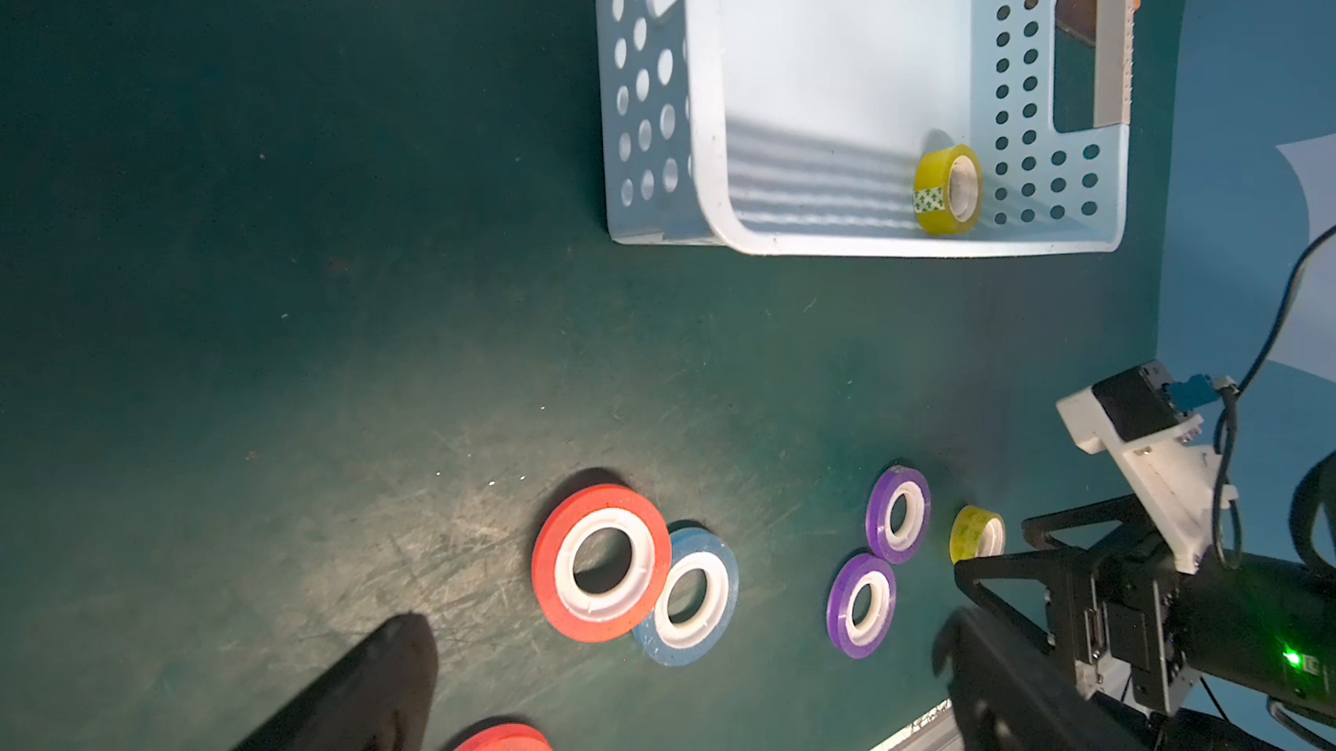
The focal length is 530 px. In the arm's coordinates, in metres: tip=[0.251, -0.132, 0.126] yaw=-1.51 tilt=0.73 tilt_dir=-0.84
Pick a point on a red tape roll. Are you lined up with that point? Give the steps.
Red tape roll: at (595, 618)
Where the gripper would land, going straight down: (511, 445)
Gap right in the image ≈ 0.028 m
Gap up in the image ≈ -0.065 m
Image right, in the arm's axes = (cos(yaw), sin(yaw)) = (cos(-1.51), sin(-1.51)) = (0.061, -0.998)
Image up, in the arm's axes = (-sin(yaw), cos(yaw)) = (0.998, 0.061)
Move = gap right × image right + gap up × image up = 0.028 × (0.061, -0.998) + (-0.065) × (0.998, 0.061) = (-0.063, -0.032) m
Goal = tip + move = (0.251, -0.132) + (-0.063, -0.032) = (0.188, -0.164) m
Length of the move = √((-0.063)² + (-0.032)²) = 0.071 m
Lined up (within 0.02 m)? 0.071 ≥ 0.02, so no
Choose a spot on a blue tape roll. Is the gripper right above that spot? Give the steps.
Blue tape roll: at (673, 644)
Where the gripper would land, going straight down: (511, 445)
Gap right in the image ≈ 0.067 m
Gap up in the image ≈ -0.091 m
Image right, in the arm's axes = (cos(yaw), sin(yaw)) = (cos(-1.51), sin(-1.51)) = (0.061, -0.998)
Image up, in the arm's axes = (-sin(yaw), cos(yaw)) = (0.998, 0.061)
Move = gap right × image right + gap up × image up = 0.067 × (0.061, -0.998) + (-0.091) × (0.998, 0.061) = (-0.087, -0.072) m
Goal = tip + move = (0.251, -0.132) + (-0.087, -0.072) = (0.164, -0.204) m
Length of the move = √((-0.087)² + (-0.072)²) = 0.113 m
Lined up (within 0.02 m)? 0.113 ≥ 0.02, so no
